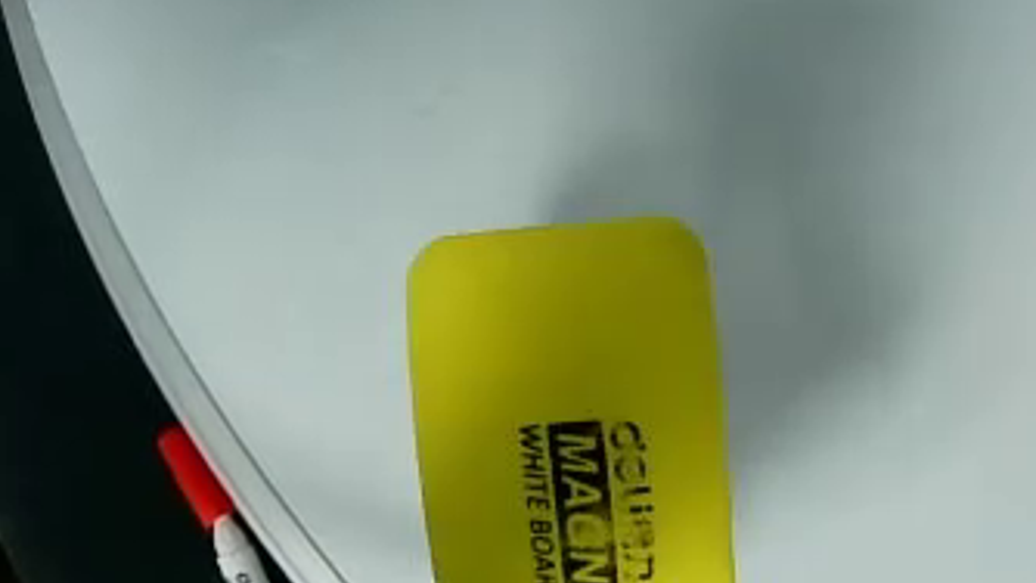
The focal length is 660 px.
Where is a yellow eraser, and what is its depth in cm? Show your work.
Location: (575, 510)
Endpoints: (429, 549), (729, 524)
Span in pixels = √((729 - 429)² + (549 - 524)²) = 301 px
Actual span ≈ 4.6 cm
Depth = focal length · actual span / span in pixels = 660 · 4.6 / 301 = 10.1 cm
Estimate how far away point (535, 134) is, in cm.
19.0
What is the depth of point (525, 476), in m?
0.096
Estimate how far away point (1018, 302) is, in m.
0.180
